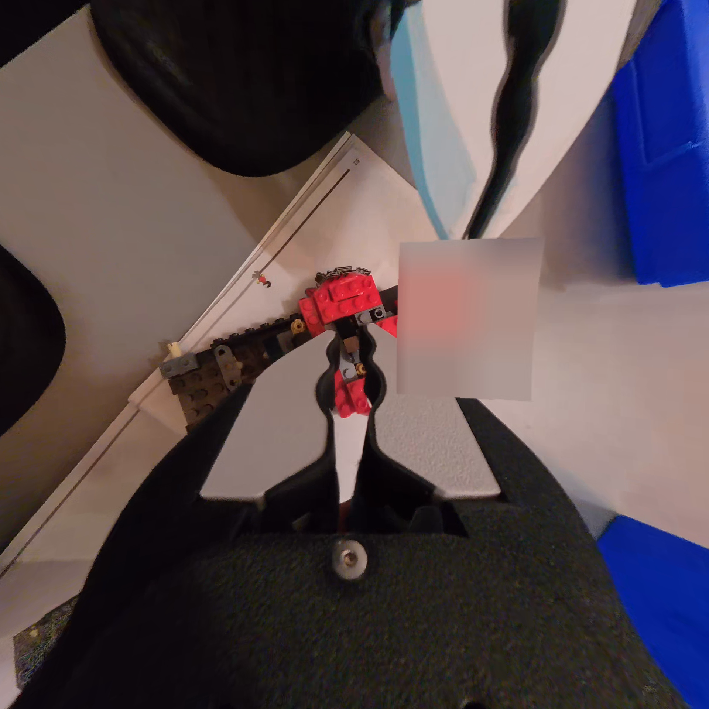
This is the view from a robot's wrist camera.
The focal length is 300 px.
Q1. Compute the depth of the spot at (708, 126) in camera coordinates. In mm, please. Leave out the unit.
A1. 137

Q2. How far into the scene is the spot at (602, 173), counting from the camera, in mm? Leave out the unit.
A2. 196

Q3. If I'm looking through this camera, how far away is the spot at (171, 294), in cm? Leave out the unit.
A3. 15.9

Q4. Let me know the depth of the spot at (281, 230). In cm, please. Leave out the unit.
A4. 16.7

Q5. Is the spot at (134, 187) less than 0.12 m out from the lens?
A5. no

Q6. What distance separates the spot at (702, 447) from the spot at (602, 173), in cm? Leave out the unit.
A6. 20.2

